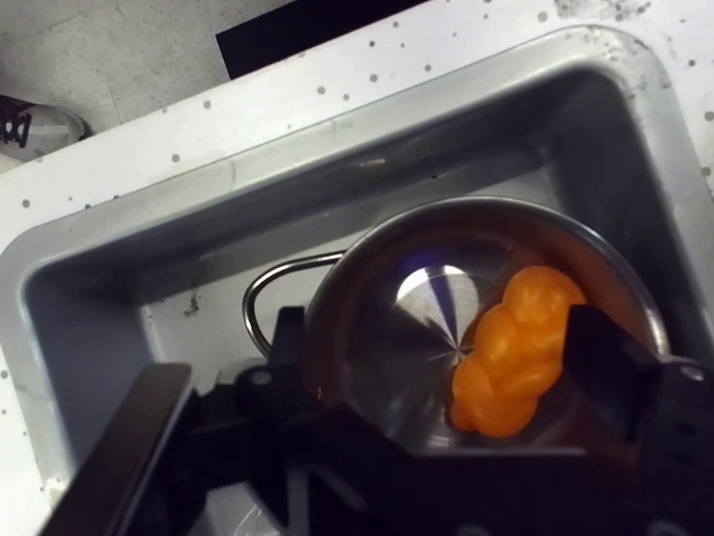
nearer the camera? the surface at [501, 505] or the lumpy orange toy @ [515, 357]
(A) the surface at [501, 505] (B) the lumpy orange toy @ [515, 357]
(A)
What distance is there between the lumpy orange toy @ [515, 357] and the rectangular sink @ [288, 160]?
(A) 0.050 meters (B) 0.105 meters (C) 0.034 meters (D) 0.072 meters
(B)
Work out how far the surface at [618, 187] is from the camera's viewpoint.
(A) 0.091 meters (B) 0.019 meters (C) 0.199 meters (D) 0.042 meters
(C)
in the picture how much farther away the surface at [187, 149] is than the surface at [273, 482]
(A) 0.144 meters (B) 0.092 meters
(B)
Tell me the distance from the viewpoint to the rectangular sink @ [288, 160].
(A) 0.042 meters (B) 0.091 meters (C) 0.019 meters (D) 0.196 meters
(D)
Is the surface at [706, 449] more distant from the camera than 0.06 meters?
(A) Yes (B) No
(A)
